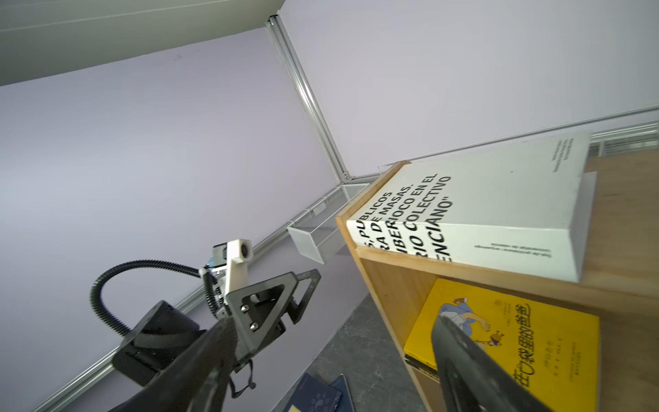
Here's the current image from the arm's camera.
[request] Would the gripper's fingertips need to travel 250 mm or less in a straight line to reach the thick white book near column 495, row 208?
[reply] Yes.
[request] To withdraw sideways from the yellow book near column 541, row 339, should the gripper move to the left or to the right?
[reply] Left.
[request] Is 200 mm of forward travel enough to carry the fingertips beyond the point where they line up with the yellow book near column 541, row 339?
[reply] Yes.
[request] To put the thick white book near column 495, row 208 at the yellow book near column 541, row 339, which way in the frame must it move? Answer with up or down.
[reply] Down.
